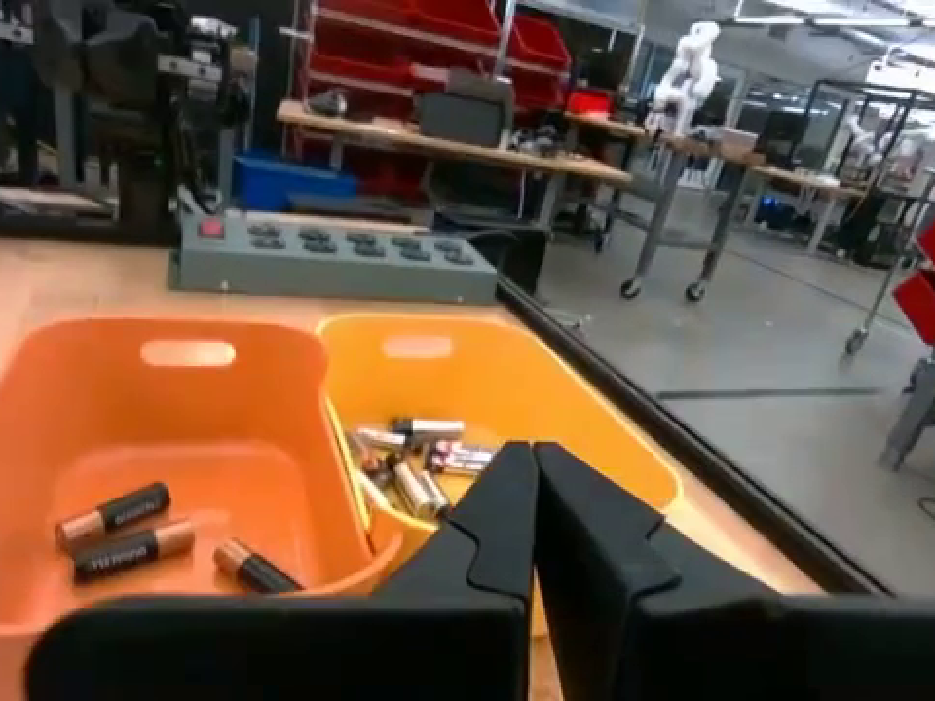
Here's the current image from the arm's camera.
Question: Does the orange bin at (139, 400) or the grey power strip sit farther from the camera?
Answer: The grey power strip

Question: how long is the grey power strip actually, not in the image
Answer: 12 inches

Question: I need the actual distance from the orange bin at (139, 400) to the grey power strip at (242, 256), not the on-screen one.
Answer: 10 inches

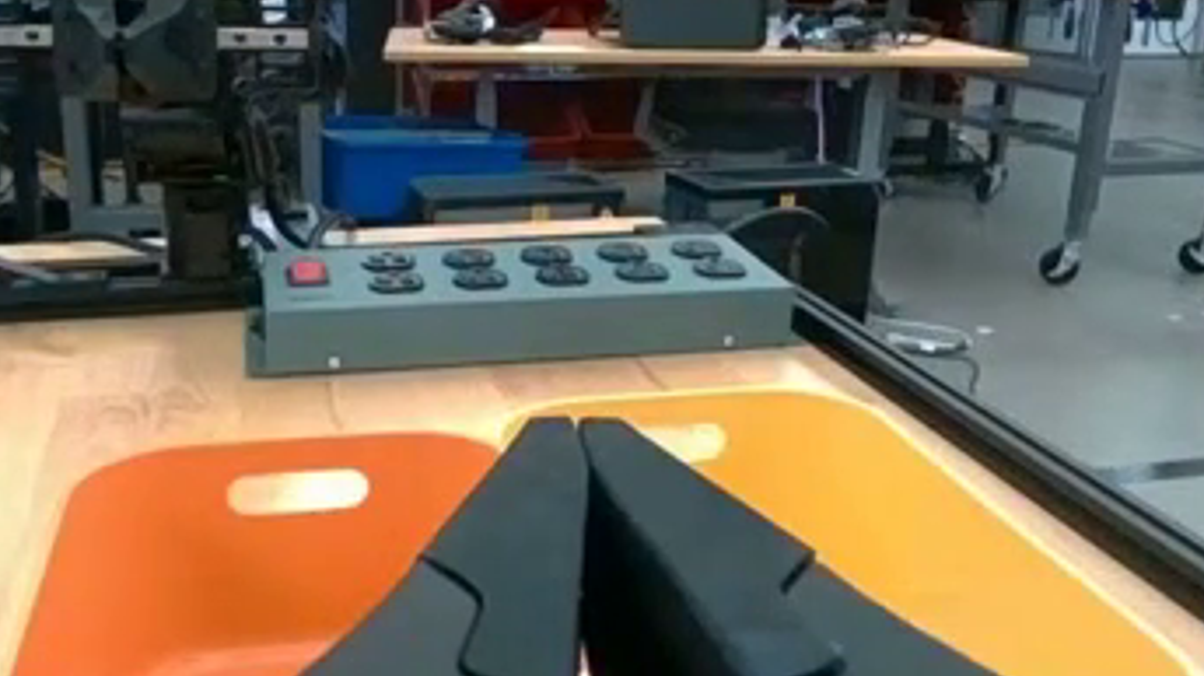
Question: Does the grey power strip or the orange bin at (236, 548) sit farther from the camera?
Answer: The grey power strip

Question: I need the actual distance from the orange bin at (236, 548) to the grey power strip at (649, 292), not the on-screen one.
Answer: 14 inches

